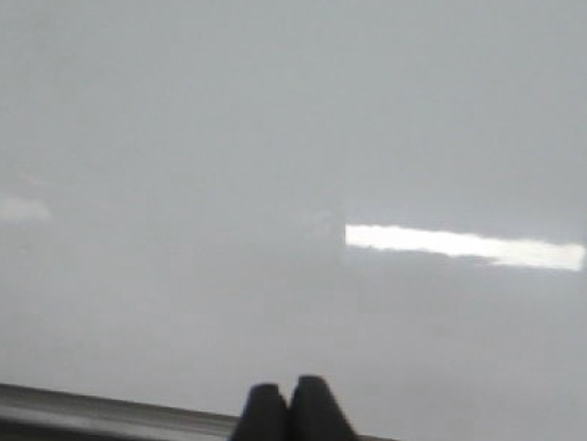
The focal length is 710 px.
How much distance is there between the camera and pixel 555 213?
345 mm

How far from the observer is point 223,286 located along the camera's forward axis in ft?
1.246

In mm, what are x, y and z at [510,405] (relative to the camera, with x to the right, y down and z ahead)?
(106, 90, 350)

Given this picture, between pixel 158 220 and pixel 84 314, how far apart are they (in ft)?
0.221

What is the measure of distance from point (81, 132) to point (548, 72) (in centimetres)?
24.5

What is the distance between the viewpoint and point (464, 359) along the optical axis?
35.5 cm

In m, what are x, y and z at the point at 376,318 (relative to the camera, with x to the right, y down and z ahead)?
(0.043, 0.050, 0.363)

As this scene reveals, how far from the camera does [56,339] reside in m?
0.398

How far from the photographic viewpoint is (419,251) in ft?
1.179

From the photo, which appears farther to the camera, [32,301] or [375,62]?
[32,301]

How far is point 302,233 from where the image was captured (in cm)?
37.2

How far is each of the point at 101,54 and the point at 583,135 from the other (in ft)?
0.829

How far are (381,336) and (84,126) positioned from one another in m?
0.198

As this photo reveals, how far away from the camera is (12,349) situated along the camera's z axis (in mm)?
403

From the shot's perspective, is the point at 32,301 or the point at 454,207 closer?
the point at 454,207

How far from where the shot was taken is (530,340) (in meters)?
0.348

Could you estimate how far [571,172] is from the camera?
34.4 cm

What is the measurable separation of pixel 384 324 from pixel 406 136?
95 millimetres

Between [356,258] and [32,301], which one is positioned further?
[32,301]

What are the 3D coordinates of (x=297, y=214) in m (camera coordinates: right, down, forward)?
(0.002, -0.003, 0.373)

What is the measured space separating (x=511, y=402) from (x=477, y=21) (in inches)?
7.31
